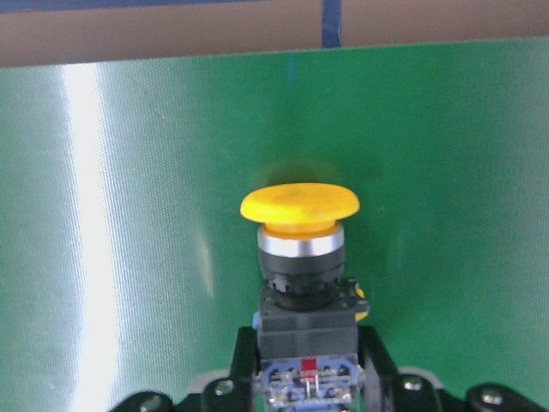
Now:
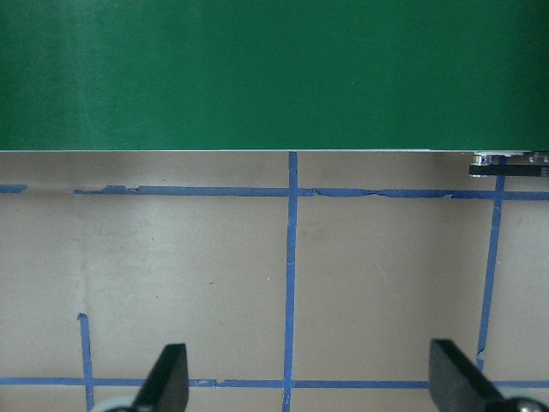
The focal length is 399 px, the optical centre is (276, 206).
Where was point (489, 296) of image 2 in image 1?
out of view
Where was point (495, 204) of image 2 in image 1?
out of view
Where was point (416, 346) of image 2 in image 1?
out of view
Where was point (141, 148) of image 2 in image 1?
out of view
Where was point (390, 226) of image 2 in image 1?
out of view
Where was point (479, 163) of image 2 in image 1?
out of view
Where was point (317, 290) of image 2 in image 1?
out of view
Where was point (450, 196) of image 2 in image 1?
out of view
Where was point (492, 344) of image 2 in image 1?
out of view
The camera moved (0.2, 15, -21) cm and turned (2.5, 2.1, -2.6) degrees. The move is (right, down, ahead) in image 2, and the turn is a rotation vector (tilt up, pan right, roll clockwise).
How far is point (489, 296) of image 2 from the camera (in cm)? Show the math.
In image 1: out of view, so can't triangulate
Depth: about 47.8 cm
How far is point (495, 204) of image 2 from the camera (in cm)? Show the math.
In image 1: out of view, so can't triangulate
Depth: about 45.9 cm
